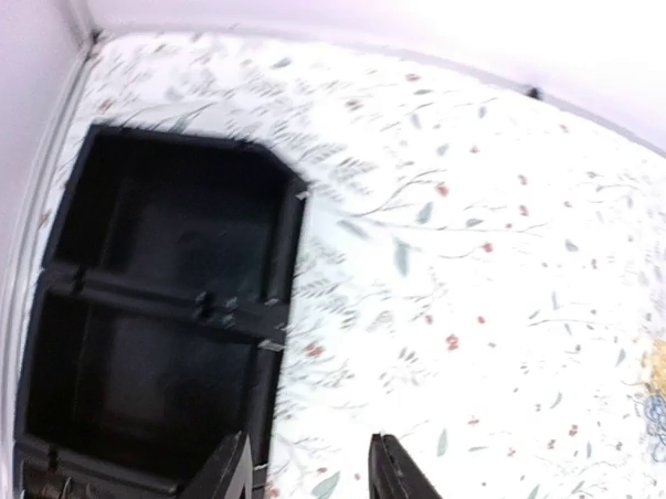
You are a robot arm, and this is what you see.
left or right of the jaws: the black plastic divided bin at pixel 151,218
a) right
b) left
b
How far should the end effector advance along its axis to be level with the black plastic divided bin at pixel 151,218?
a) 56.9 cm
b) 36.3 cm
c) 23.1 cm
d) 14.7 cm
c
